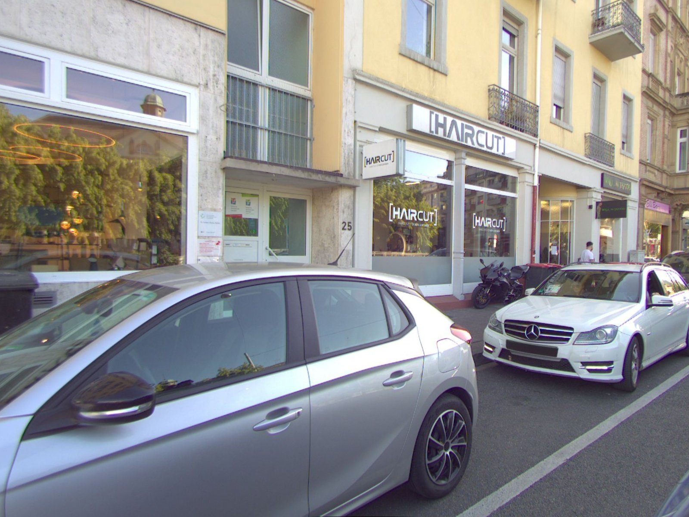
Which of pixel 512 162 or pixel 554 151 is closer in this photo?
pixel 512 162

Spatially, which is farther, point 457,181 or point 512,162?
point 512,162

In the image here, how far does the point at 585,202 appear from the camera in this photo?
49.2ft

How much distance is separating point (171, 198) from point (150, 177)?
131cm

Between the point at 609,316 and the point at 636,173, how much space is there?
51.1ft

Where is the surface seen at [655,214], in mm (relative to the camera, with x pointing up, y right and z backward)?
(1908, 14060, -18746)

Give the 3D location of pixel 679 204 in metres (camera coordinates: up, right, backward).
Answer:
(2.61, 16.84, -20.78)

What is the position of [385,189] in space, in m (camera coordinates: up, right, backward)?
(2.42, 1.50, -15.47)

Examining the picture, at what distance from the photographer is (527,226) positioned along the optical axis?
11889 millimetres

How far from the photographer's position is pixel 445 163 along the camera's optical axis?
33.1ft

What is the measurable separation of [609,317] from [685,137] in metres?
21.7

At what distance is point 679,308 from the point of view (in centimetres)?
573

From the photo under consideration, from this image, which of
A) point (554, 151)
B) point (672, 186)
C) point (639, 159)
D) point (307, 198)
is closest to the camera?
point (307, 198)

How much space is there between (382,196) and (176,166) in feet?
30.8

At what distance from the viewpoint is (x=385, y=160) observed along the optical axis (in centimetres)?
747

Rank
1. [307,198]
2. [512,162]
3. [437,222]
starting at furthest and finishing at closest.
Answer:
[512,162] → [437,222] → [307,198]

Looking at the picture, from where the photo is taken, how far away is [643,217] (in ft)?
58.2

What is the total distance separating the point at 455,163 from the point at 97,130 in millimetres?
7235

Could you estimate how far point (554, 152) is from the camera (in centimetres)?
1270

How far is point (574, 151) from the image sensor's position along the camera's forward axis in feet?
43.4

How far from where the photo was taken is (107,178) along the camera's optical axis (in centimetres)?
1138

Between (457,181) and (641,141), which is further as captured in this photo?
(641,141)

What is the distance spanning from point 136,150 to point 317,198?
13.4ft
